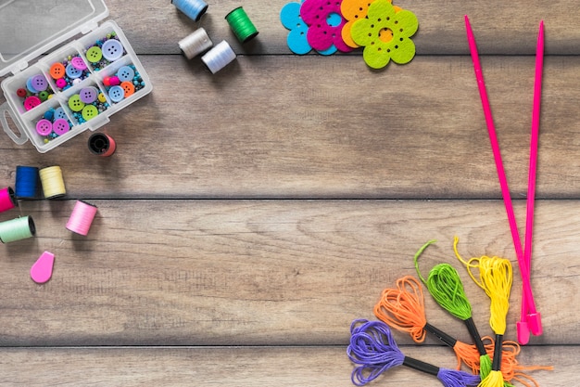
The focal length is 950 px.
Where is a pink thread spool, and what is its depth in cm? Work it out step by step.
Position in the image: (81, 217)
Edges: (75, 232), (88, 203)
Size in the image = √((88 − 75)² + (232 − 203)²) = 32 px
True size ≈ 2.8 cm
Depth = focal length × true size ÷ size in the image = 950 × 2.8 ÷ 32 = 83.1 cm
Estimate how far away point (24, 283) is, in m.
0.86
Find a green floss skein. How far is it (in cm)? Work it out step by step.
Position in the image: (454, 303)
Edges: (422, 245), (506, 386)
Size in the image = √((506 − 422)² + (386 − 245)²) = 164 px
True size ≈ 14.7 cm
Depth = focal length × true size ÷ size in the image = 950 × 14.7 ÷ 164 = 85.2 cm
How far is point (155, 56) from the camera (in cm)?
86.6
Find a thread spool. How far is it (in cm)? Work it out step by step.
Position in the image: (219, 57)
Edges: (207, 66), (231, 47)
Size in the image = √((231 − 207)² + (66 − 47)²) = 31 px
True size ≈ 2.7 cm
Depth = focal length × true size ÷ size in the image = 950 × 2.7 ÷ 31 = 82.7 cm
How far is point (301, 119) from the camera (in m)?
0.86
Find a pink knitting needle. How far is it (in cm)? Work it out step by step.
Position in the image: (501, 182)
Edges: (465, 15), (526, 341)
Size in the image = √((526 − 465)² + (341 − 15)²) = 332 px
True size ≈ 29.7 cm
Depth = focal length × true size ÷ size in the image = 950 × 29.7 ÷ 332 = 85.0 cm
